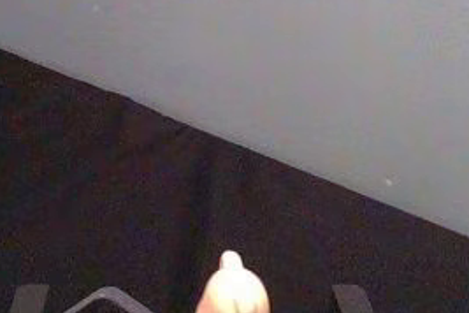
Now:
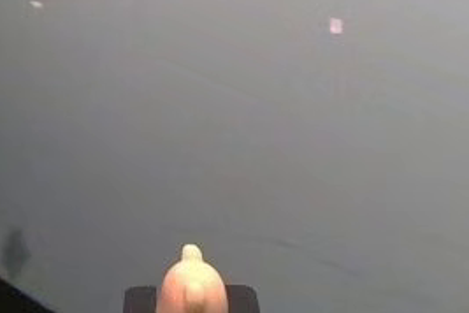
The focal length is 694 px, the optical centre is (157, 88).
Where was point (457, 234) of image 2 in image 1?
out of view
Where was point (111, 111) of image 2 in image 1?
out of view
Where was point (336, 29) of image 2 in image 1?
out of view
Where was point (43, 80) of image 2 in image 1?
out of view
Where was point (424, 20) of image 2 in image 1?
out of view
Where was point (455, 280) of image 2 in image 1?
out of view
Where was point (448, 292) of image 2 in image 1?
out of view
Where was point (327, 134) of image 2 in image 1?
out of view
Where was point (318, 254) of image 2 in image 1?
out of view
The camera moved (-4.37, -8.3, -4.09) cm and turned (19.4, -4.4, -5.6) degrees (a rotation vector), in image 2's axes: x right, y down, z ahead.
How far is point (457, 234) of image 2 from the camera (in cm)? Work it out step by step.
Match in image 1: out of view, so can't triangulate
Depth ≈ 45.4 cm
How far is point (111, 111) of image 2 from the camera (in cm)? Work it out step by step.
Match in image 1: out of view, so can't triangulate
Depth ≈ 73.6 cm
